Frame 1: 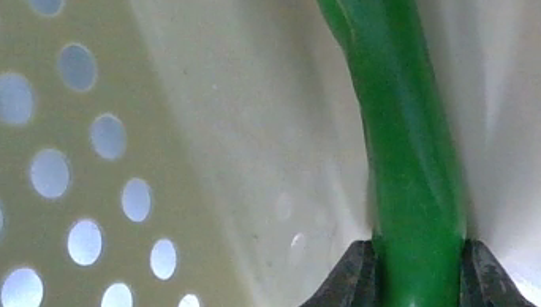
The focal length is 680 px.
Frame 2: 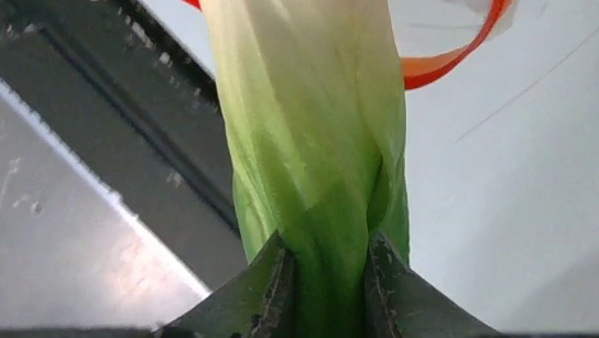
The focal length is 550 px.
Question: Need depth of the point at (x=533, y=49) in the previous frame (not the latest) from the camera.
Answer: approx. 0.118 m

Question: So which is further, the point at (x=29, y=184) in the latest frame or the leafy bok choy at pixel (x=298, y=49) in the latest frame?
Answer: the point at (x=29, y=184) in the latest frame

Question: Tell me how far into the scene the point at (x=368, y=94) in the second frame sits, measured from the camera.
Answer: approx. 0.120 m

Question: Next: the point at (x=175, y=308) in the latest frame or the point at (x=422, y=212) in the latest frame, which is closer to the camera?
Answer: the point at (x=422, y=212) in the latest frame

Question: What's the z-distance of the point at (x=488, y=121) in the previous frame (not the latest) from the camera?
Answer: approx. 0.128 m

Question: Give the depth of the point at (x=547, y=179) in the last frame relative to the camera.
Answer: approx. 0.338 m

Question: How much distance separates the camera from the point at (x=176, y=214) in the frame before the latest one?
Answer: approx. 0.147 m

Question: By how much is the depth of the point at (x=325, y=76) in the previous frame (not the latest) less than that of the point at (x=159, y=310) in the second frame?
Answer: 0.333 m

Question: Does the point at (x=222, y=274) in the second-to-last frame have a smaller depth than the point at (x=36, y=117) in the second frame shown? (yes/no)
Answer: yes

